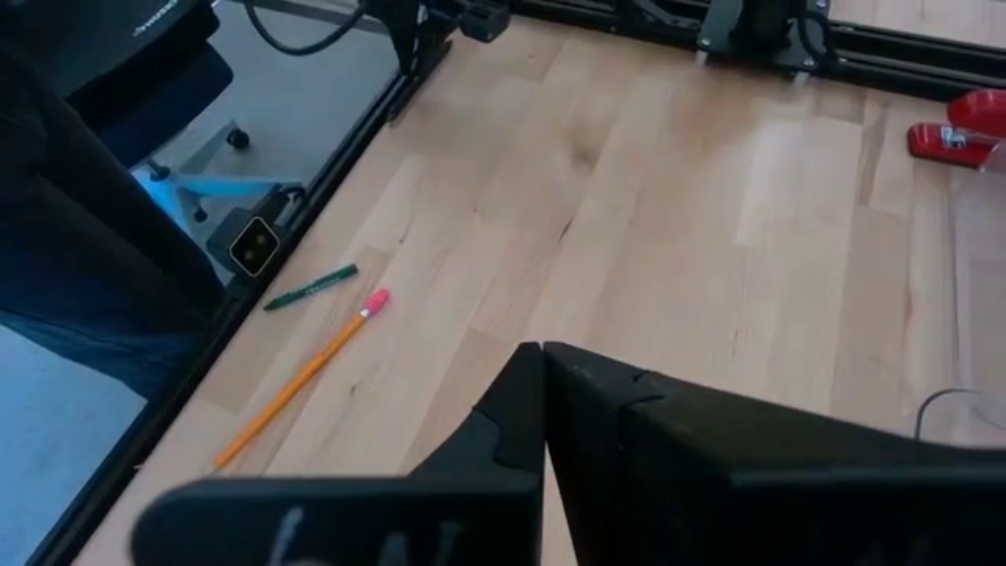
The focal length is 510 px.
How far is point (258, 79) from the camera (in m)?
1.871
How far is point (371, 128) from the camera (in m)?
0.563
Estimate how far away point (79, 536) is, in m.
0.369
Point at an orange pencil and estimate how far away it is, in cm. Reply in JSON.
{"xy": [374, 304], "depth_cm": 44.9}
